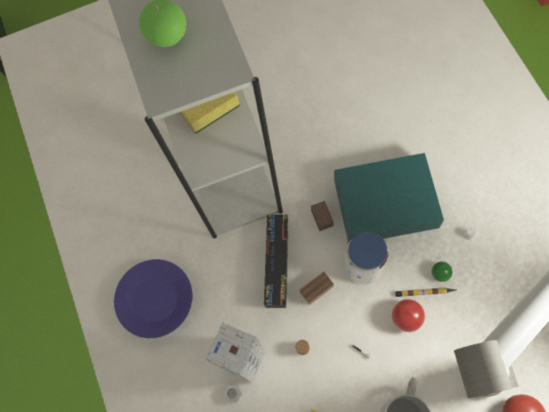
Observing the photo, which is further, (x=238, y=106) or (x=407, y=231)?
(x=407, y=231)

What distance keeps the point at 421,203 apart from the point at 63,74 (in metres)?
0.92

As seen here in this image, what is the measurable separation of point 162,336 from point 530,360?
0.74 m

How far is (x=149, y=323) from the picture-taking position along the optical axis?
1.32 metres

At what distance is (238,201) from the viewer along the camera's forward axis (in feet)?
4.58

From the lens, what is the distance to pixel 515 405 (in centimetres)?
116.1

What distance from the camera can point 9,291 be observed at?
2.17m

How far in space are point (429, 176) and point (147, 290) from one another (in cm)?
65.1

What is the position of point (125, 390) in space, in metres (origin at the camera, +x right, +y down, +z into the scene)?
(-0.306, 0.378, 1.287)

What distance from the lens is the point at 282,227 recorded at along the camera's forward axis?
133.8 cm

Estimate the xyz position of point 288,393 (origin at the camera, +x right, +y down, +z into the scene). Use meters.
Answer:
(0.028, 0.377, 1.262)

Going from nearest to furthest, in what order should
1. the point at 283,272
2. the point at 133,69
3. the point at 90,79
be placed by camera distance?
the point at 133,69 < the point at 283,272 < the point at 90,79

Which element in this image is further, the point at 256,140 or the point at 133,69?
the point at 256,140

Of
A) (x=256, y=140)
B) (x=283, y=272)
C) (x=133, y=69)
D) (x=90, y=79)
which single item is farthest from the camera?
(x=90, y=79)

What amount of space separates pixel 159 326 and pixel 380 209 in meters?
0.52

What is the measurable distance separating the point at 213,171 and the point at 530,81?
810 millimetres

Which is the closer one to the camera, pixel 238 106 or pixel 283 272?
pixel 238 106

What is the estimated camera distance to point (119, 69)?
1545mm

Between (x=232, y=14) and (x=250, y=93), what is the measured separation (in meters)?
0.23

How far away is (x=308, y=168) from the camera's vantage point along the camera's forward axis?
1.42 meters

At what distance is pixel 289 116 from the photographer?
1.47 meters

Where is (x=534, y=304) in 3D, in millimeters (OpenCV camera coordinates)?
(369, 139, 889)

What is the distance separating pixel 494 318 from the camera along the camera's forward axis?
128.1cm
